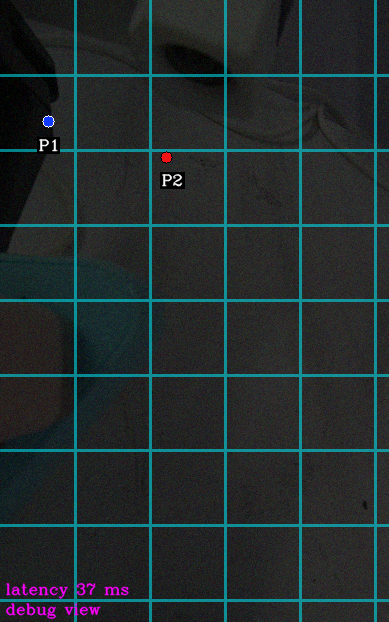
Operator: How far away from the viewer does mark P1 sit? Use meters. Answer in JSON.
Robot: {"answer_m": 0.155}
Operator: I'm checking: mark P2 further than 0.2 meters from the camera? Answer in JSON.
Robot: {"answer": true}
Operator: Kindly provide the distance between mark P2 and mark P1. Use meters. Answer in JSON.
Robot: {"answer_m": 0.232}
